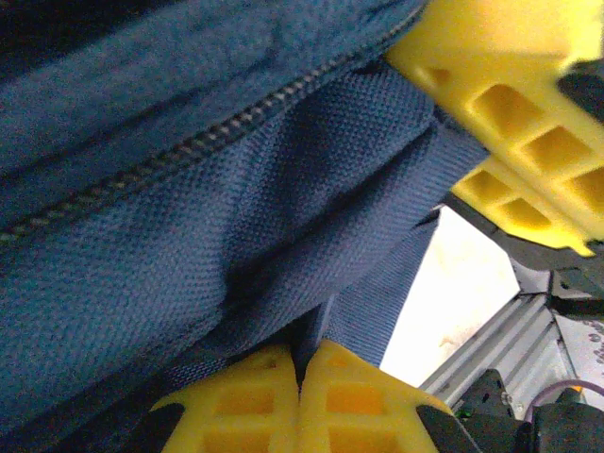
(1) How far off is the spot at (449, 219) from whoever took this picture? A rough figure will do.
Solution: 18 in
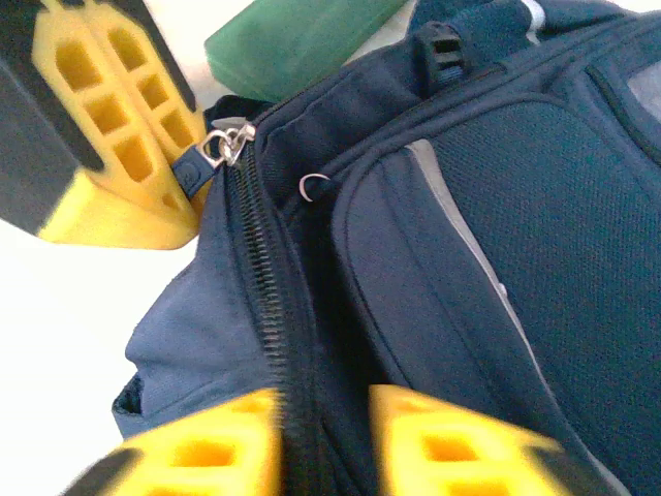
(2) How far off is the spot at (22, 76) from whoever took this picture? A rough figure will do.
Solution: 3 in
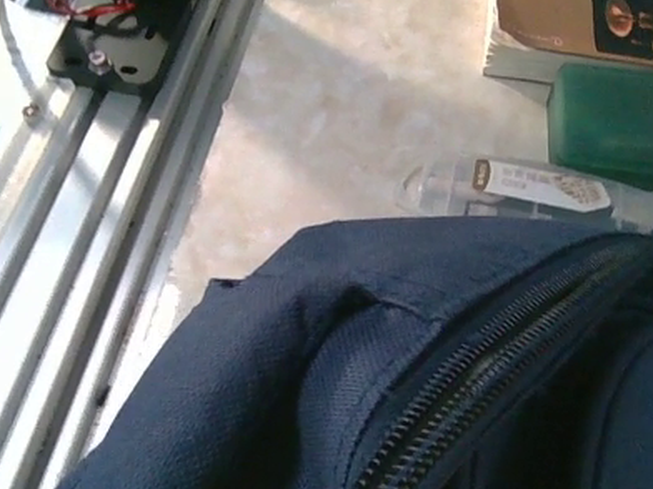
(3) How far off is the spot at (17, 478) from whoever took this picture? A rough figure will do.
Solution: 11 in
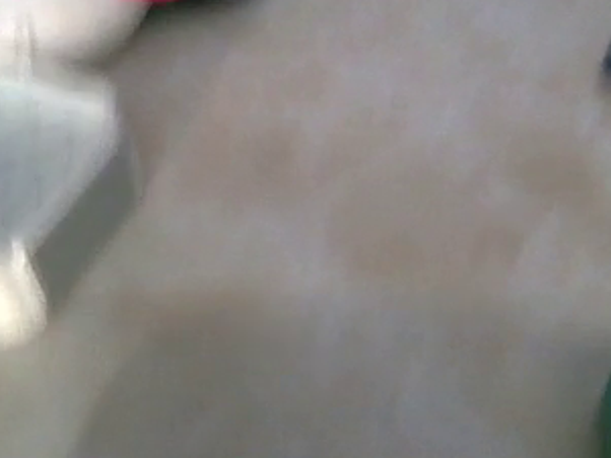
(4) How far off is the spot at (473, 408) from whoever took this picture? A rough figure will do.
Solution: 10 in
